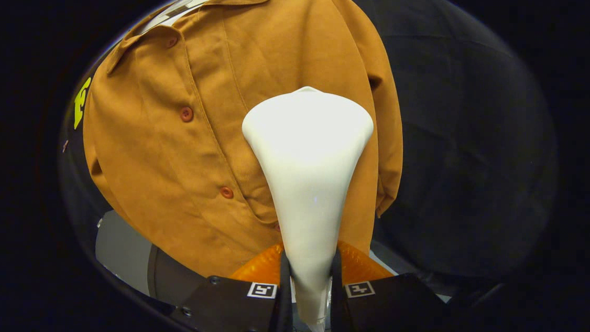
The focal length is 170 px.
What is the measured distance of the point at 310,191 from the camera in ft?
0.332

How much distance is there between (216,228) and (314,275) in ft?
0.506

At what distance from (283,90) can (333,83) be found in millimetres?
47

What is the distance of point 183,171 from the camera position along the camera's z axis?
155 mm

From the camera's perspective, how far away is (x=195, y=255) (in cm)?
20.4

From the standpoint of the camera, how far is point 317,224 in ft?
0.330

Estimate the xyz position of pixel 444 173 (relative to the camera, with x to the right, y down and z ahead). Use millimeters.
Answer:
(479, 27, 400)

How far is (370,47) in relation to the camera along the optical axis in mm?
127

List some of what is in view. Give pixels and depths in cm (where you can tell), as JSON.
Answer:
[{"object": "sleeve", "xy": [386, 130], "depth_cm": 18.2}, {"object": "rust-brown shirt", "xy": [193, 130], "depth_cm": 13.7}, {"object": "white garment steamer", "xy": [308, 167]}]

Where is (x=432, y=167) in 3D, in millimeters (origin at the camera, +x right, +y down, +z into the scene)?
(457, 4, 442)

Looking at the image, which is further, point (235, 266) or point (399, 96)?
point (399, 96)

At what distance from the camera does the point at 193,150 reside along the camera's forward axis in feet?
0.480

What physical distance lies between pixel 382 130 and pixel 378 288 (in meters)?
0.187

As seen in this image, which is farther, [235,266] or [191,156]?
[235,266]

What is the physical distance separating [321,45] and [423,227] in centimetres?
76.0

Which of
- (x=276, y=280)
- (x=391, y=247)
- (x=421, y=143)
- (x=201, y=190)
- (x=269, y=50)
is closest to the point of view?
(x=276, y=280)

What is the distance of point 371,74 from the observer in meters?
0.143

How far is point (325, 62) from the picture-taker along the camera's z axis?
128 mm
